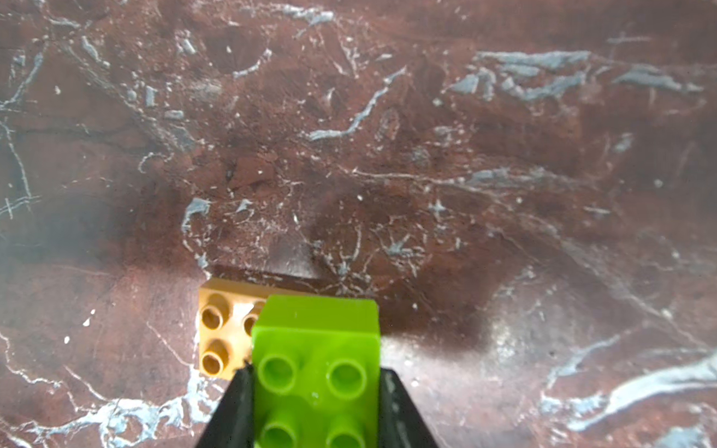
| the green brick at (x=317, y=330) z distance from camera (millimeters) | 92 |
| distance from the spot at pixel (x=74, y=290) to the green brick at (x=317, y=330) (millimeters) | 129 |
| the spot at pixel (x=420, y=139) z-depth (millimeters) | 117 |
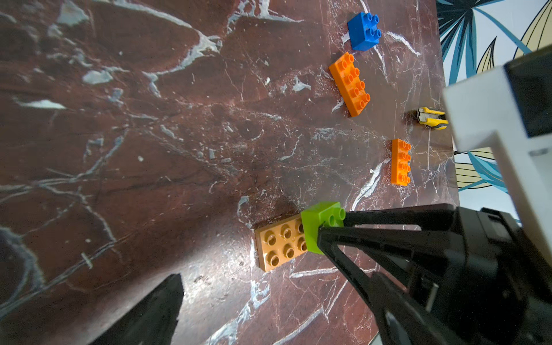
| the tan brick at (x=278, y=243) z distance from camera (millimeters) | 162 |
| distance from the tan brick at (x=278, y=243) to the spot at pixel (x=459, y=108) (millimeters) | 138 |
| the spot at pixel (x=412, y=140) z-depth (millimeters) | 339 |
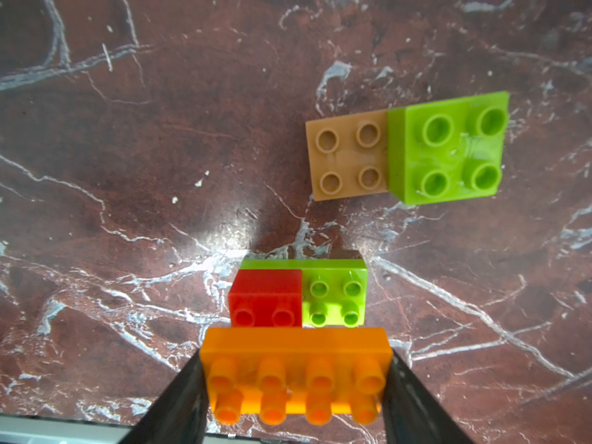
| the flat lime green plate at (x=334, y=299) z distance from camera (millimeters) | 126 |
| distance from the small red plastic brick at (x=265, y=298) to the lime green square brick at (x=449, y=149) (millimeters) | 86 |
| the small red plastic brick at (x=265, y=298) z-depth (millimeters) | 106 |
